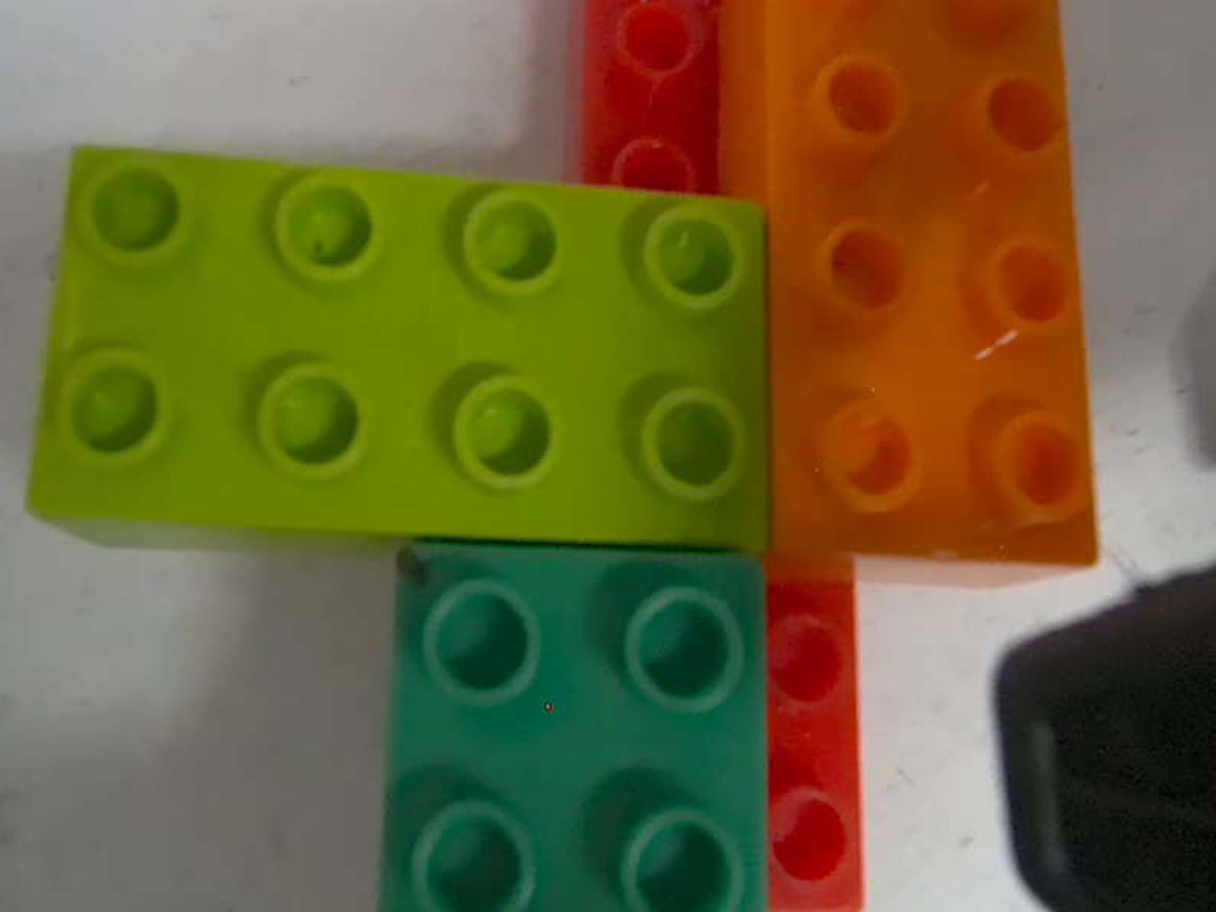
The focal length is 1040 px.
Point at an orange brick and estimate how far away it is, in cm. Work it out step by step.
Position in the image: (890, 23)
Edge pixels: (770, 242), (1072, 218)
Apparent size = sqrt((1072 - 770)^2 + (242 - 218)^2) = 303 px
Physical size ≈ 2.9 cm
Depth = focal length * physical size / apparent size = 1040 * 2.9 / 303 = 10.0 cm
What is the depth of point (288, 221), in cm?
9.3
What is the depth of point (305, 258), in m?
0.092
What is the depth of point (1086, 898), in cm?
5.8
